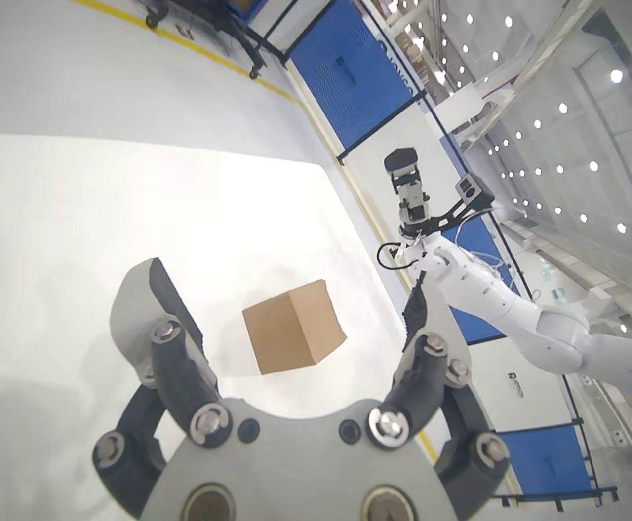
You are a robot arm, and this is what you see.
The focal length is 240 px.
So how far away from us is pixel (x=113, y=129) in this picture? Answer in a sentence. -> The estimated depth of pixel (x=113, y=129) from the camera is 0.937 m.
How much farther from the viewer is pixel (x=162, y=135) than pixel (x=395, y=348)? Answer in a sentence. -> Along the optical axis, pixel (x=162, y=135) is offset behind pixel (x=395, y=348) by 0.506 m.
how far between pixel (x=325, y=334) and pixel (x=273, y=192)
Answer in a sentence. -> The real-world distance between pixel (x=325, y=334) and pixel (x=273, y=192) is approximately 0.294 m.
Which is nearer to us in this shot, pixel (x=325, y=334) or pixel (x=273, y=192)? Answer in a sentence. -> Measured from the camera, the closer of pixel (x=325, y=334) and pixel (x=273, y=192) is pixel (x=325, y=334).
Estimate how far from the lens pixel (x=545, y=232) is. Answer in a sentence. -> The distance between the lens and pixel (x=545, y=232) is 4.532 m.
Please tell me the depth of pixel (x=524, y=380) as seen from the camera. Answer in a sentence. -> Pixel (x=524, y=380) has a depth from the camera of 2.748 m.
